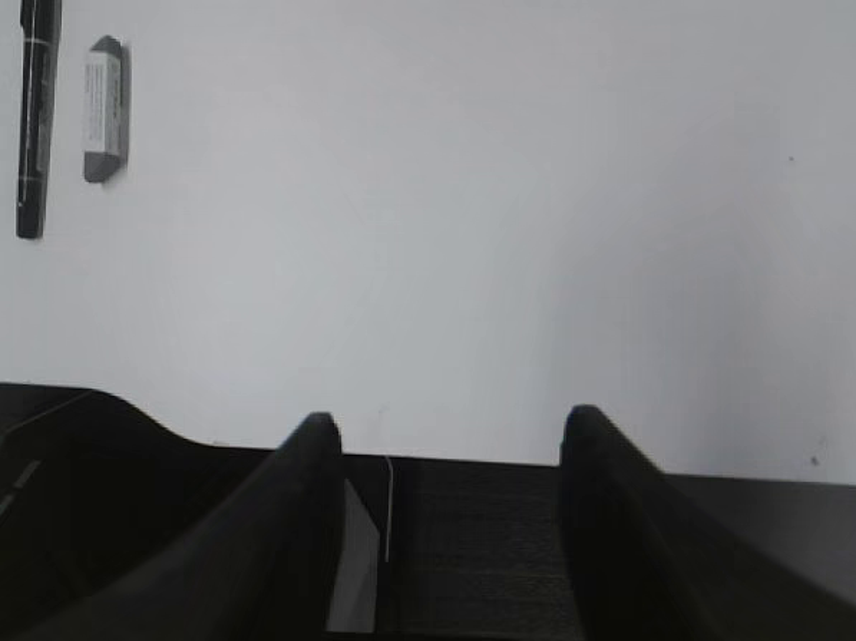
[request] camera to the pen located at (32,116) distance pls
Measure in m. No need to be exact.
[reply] 0.32 m.
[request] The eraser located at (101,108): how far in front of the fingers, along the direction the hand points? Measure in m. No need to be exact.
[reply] 0.23 m.
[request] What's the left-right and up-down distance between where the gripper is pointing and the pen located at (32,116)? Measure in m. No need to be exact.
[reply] Left 0.18 m, up 0.02 m.
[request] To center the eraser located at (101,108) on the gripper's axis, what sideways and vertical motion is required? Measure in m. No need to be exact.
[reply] Left 0.15 m, up 0.03 m.
